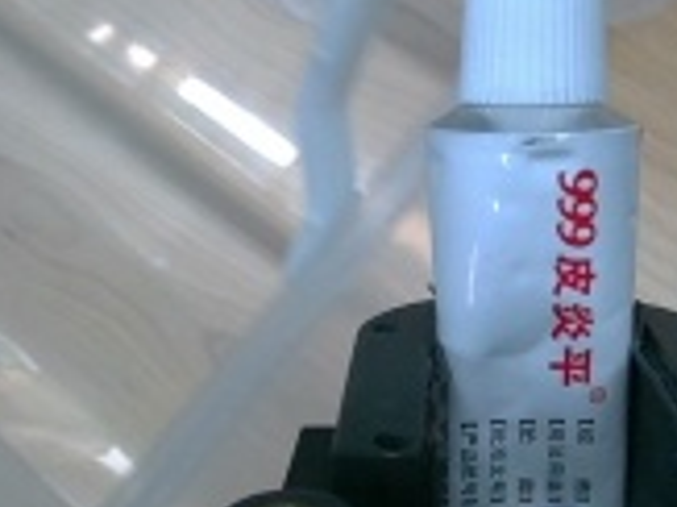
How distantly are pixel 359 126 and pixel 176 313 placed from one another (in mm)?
76

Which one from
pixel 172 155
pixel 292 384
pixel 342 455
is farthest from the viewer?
pixel 172 155

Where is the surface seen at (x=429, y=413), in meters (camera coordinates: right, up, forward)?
(0.009, -0.015, 0.084)

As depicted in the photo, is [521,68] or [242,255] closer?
[521,68]

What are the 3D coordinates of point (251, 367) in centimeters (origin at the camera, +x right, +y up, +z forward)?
(-2.4, -3.2, 25.7)

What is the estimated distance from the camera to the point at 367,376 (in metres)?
0.09

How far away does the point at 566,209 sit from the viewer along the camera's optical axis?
0.09 m

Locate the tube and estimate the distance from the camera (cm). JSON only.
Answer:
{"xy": [529, 338], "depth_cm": 8.6}

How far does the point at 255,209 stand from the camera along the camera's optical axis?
270 mm

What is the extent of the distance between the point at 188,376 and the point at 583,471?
185 millimetres

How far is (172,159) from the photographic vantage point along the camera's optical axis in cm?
28.0

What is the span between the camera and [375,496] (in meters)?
0.07

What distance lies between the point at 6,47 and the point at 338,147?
115mm

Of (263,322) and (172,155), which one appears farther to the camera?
(172,155)

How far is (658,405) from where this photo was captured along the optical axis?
0.08 m

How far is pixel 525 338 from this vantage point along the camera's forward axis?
86 mm

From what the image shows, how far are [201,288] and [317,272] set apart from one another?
0.03 m

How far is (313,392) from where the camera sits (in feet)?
0.82
